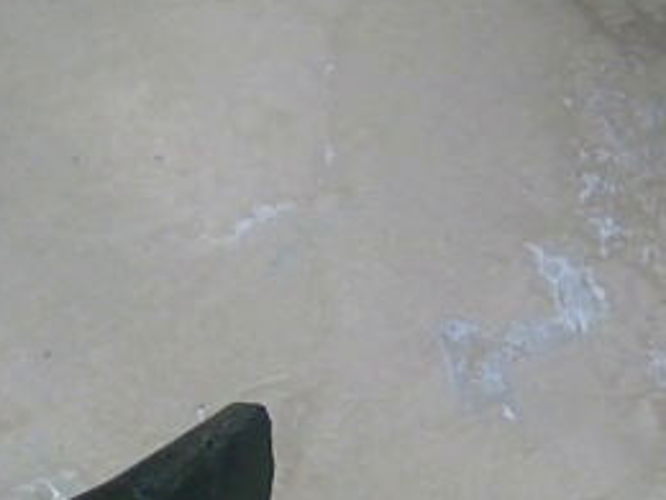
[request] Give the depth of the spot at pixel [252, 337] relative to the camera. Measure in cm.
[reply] 32.3 centimetres from the camera.
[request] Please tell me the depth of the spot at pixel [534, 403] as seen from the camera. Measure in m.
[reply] I'd estimate 0.310 metres.
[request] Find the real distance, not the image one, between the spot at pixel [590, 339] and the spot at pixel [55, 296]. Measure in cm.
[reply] I get 16.7 centimetres.
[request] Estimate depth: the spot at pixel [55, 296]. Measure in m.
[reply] Maybe 0.331 metres.
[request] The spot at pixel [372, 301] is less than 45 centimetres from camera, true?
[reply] yep
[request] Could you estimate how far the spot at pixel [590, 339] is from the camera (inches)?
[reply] The spot at pixel [590, 339] sits about 12.3 inches away.
